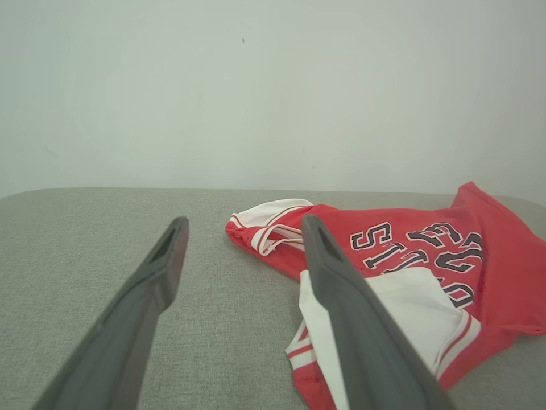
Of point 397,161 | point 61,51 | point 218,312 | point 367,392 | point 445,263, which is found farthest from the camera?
point 397,161

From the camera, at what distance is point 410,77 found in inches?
25.06

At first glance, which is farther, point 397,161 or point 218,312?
point 397,161

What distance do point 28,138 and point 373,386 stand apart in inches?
28.55

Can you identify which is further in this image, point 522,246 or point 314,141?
point 314,141

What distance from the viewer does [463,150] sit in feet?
2.43

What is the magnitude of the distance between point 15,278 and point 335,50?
64.2cm

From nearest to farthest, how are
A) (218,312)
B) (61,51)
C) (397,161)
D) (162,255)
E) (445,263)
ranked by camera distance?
(162,255) < (218,312) < (445,263) < (61,51) < (397,161)

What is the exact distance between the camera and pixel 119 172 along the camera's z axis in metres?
0.59

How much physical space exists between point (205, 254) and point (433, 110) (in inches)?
25.46

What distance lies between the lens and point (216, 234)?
1.094ft

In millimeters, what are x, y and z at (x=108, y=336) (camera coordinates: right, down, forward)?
(-37, 30, 56)

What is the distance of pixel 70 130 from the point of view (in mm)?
531

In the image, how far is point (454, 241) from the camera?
0.35 m

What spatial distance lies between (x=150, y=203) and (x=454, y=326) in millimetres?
379

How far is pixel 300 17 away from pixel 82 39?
414 millimetres

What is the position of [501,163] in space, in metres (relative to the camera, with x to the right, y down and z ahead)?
(0.605, -0.109, 0.780)

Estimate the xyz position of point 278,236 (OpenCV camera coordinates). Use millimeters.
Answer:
(5, 33, 296)

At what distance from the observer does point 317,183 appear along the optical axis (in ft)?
2.29

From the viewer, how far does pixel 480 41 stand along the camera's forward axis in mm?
634

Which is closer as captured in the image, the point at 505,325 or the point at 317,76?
the point at 505,325

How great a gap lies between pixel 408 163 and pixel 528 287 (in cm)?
46.6

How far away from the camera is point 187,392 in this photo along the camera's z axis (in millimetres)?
177
